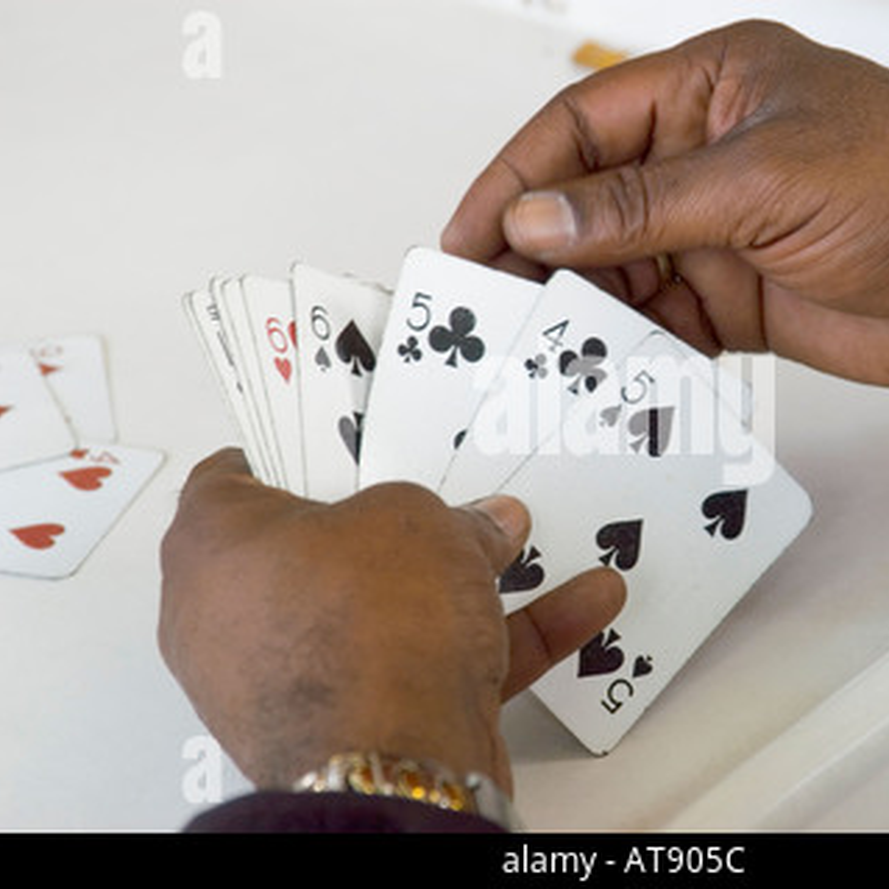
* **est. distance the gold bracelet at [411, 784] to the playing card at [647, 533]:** 16.3 centimeters.
